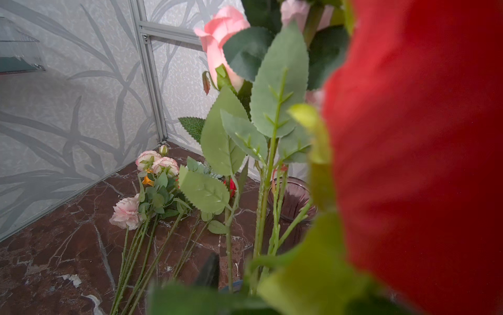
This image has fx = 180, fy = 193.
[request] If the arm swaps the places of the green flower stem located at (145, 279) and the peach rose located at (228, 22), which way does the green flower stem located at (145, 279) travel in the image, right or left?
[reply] right
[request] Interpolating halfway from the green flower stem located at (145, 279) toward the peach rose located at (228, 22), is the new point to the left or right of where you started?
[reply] right
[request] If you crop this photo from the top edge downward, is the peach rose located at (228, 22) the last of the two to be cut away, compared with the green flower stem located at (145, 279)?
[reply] no
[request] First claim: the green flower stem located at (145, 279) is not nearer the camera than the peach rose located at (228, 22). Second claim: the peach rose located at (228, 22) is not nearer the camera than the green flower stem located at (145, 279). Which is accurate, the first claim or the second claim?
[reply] the first claim
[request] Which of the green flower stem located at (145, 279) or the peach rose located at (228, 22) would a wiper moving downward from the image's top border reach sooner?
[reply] the peach rose
